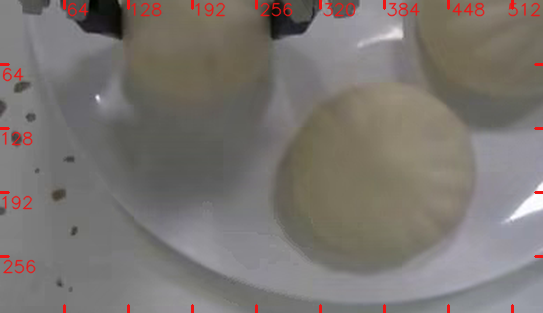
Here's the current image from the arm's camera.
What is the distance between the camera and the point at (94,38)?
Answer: The depth is 0.226 metres.
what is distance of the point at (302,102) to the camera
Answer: I'd say 0.232 metres.
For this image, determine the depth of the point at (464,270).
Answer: Roughly 0.216 metres.
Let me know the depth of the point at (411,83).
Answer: Maybe 0.230 metres.
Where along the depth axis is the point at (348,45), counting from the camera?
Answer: Around 0.232 metres.
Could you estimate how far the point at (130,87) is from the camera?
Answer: It's roughly 0.228 metres from the lens.
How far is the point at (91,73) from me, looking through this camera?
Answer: About 0.224 metres.
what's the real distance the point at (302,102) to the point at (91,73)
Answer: I get 0.109 metres.
